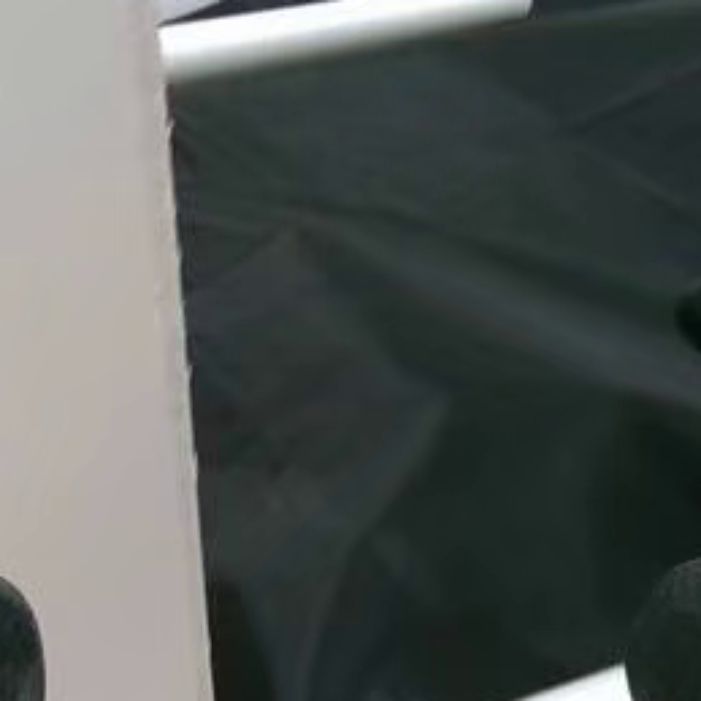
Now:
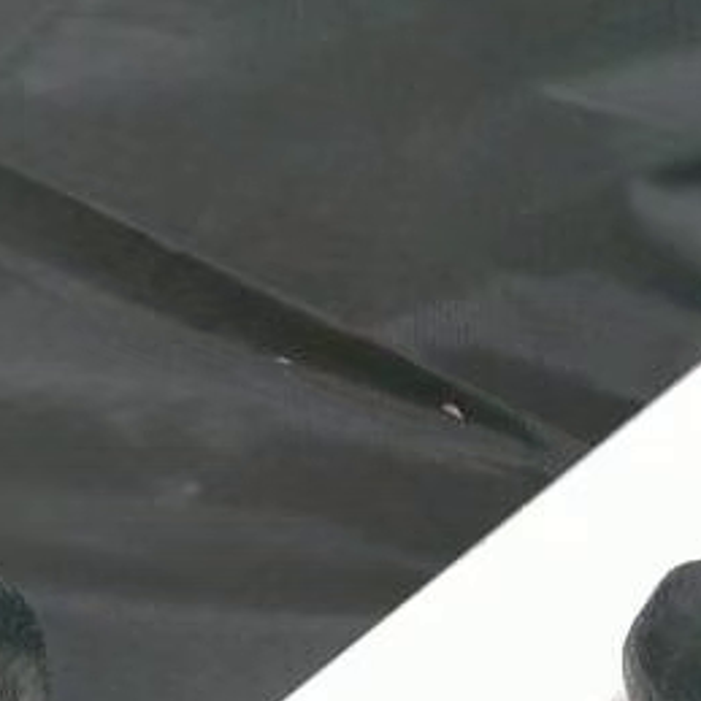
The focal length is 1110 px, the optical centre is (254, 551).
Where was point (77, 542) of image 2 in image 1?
[658, 399]
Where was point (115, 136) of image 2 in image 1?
[635, 169]
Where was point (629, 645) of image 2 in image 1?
on the gripper
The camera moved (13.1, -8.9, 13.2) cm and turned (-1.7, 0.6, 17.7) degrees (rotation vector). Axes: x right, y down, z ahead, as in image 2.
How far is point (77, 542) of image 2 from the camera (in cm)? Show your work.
Same point in image 1: (658, 399)
Lens distortion: small
Corrected for the turn = (658, 399) rotated by (1.7, -0.6, -17.7) degrees = (577, 252)
Parallax in x = 577 − 77 = 500 px
Pixels from centre = 577 − 254 = 323 px
Depth = (focal length × move right − pixels from centre × move ahead) ÷ parallax = (1110 × 13.1 − 323 × 13.2) ÷ 500 = (14541 − 4263.6) ÷ 500 = 10277.4 ÷ 500 = 20.6 cm
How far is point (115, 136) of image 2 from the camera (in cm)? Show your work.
Same point in image 1: (635, 169)
Lens distortion: small
Corrected for the turn = (635, 169) rotated by (1.7, -0.6, -17.7) degrees = (487, 36)
Parallax in x = 487 − 115 = 372 px
Pixels from centre = 487 − 254 = 233 px
Depth = (focal length × move right − pixels from centre × move ahead) ÷ parallax = (1110 × 13.1 − 233 × 13.2) ÷ 372 = (14541 − 3075.6) ÷ 372 = 11465.4 ÷ 372 = 30.8 cm
